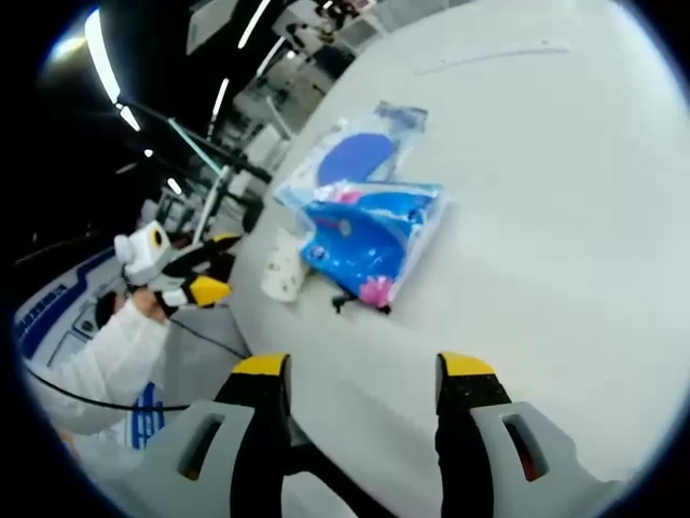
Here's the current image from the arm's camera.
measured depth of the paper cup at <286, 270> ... 25.2 centimeters
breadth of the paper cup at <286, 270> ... 4.8 centimeters
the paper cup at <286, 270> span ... 7.5 centimeters
